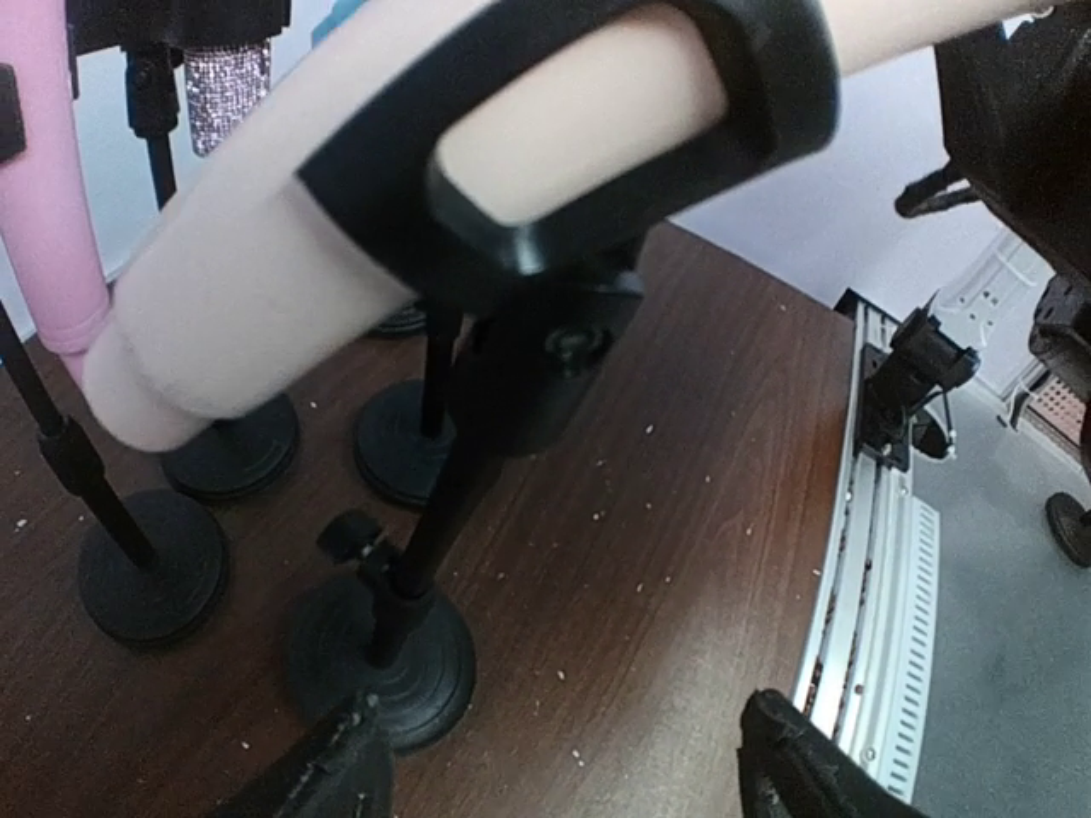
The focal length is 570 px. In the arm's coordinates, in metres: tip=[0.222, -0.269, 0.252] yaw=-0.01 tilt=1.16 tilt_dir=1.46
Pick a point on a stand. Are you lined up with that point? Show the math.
Stand: at (403, 433)
Spot straight below the gripper: (467, 800)
Error right in the picture ≈ -0.069 m
Error up in the picture ≈ 0.234 m
Picture right, in the arm's axes = (cos(yaw), sin(yaw)) = (cos(-0.01), sin(-0.01)) = (1.000, -0.010)
Picture up, in the arm's axes = (-sin(yaw), cos(yaw)) = (0.010, 1.000)
Move = error right · picture right + error up · picture up = -0.069 · (1.000, -0.010) + 0.234 · (0.010, 1.000) = (-0.067, 0.235) m
New position = tip + move = (0.222, -0.269) + (-0.067, 0.235) = (0.155, -0.034) m
Length of the move = √((-0.067)² + 0.235²) = 0.244 m
Lined up (within 0.02 m)? 0.244 ≥ 0.02, so no
